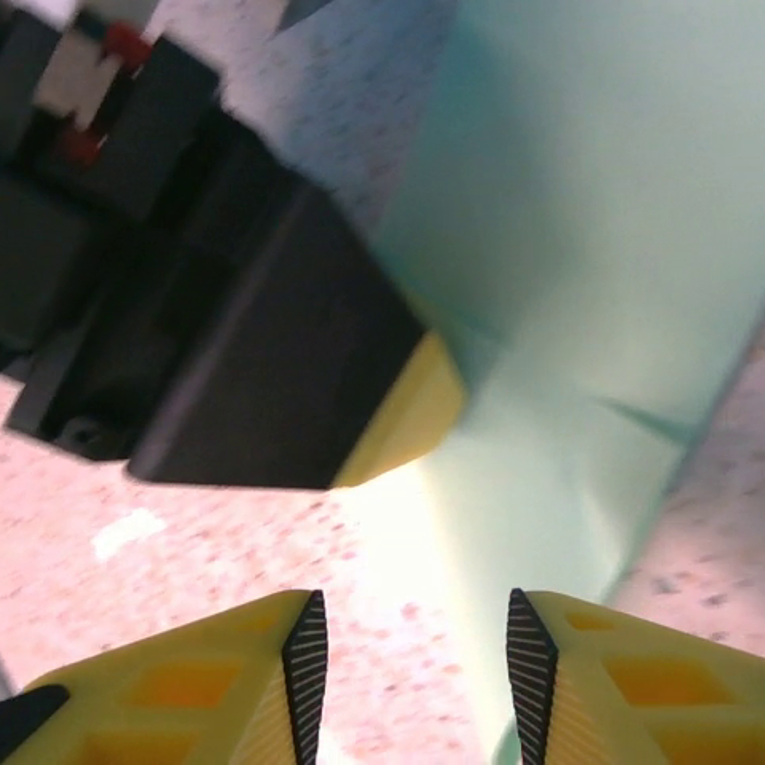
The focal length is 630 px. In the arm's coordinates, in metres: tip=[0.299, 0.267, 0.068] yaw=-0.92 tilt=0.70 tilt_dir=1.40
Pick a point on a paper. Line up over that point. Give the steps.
Paper: at (614, 207)
Where the gripper would land: (547, 543)
Error right in the image ~ 0.018 m
Error up in the image ~ 0.076 m
Image right, in the arm's axes = (cos(yaw), sin(yaw)) = (cos(-0.92), sin(-0.92)) = (0.606, -0.796)
Image up, in the arm's axes = (-sin(yaw), cos(yaw)) = (0.796, 0.606)
Move = error right * image right + error up * image up = 0.018 * (0.606, -0.796) + 0.076 * (0.796, 0.606) = (0.071, 0.032) m
Target = tip + move = (0.299, 0.267) + (0.071, 0.032) = (0.370, 0.299) m
Distance to move = sqrt(0.071**2 + 0.032**2) = 0.078 m
Already lined up (within 0.02 m)? 0.078 >= 0.02, so no
